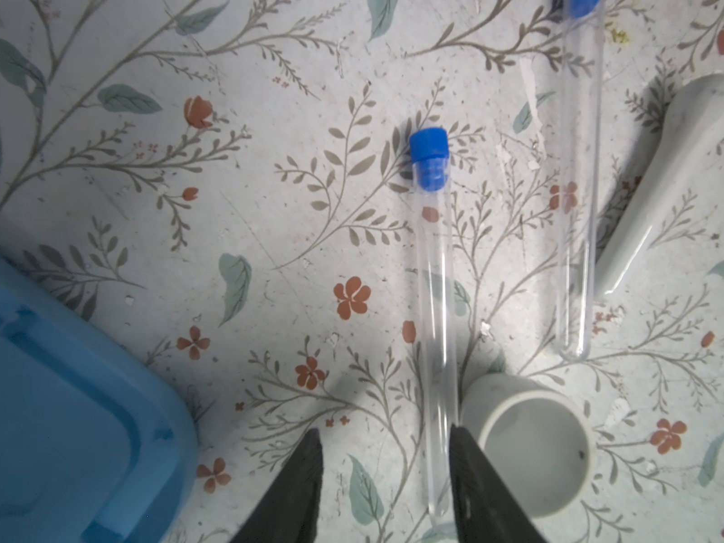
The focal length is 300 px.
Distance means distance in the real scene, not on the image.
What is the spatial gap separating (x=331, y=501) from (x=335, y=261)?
0.10m

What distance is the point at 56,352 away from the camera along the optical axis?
0.13 m

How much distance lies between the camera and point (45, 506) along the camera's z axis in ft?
0.43

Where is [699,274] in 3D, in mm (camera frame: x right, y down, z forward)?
(164, 2, 135)

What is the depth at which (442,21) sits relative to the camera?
0.13 meters

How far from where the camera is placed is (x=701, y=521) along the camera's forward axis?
0.465ft

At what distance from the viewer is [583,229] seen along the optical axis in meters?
0.13

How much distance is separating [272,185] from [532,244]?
4.62 inches

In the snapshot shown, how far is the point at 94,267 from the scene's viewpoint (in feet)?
0.43

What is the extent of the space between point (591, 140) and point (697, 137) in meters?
0.04

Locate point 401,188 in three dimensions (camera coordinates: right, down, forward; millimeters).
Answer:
(18, -33, 132)

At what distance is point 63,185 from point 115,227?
0.079 feet

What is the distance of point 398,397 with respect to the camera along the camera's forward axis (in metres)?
0.14

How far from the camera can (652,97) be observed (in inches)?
5.11

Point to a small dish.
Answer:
(534, 451)
